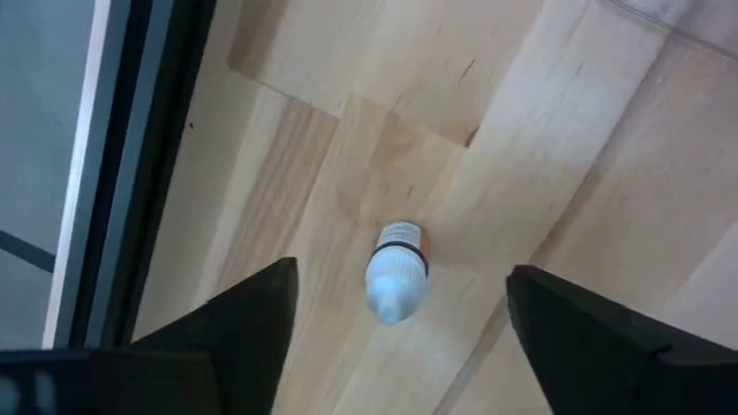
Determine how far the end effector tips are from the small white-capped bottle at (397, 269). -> 0.7 cm.
